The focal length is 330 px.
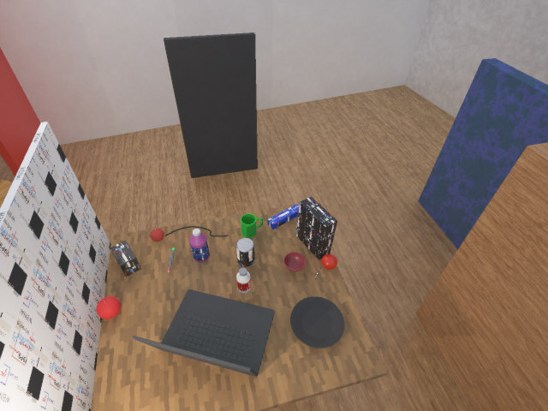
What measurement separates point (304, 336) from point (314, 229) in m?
0.42

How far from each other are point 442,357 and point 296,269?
3.522 ft

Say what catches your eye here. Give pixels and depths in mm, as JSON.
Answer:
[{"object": "bottle", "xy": [199, 246], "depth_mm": 1325}, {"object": "box", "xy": [125, 258], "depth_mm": 1312}, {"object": "bowl", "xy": [294, 261], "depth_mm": 1408}, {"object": "mug", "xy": [249, 229], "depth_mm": 1459}]

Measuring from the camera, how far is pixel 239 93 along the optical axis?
241.6cm

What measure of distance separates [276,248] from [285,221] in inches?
6.44

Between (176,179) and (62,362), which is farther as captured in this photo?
(176,179)

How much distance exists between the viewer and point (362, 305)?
2.00 m

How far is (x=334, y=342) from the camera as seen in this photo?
1145 millimetres

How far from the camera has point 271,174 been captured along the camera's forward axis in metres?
2.90

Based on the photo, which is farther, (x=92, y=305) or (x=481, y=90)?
(x=481, y=90)

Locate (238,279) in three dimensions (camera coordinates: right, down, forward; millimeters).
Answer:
(-136, 283, 1246)

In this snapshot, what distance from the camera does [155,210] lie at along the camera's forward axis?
8.365 feet

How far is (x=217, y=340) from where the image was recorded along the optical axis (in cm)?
114.8

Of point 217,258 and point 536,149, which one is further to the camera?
point 217,258

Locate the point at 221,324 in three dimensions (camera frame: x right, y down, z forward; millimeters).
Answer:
(-192, 435, 1189)

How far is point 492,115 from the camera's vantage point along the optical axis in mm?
1883

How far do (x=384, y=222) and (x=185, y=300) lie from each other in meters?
1.74

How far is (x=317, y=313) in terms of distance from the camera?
4.060ft
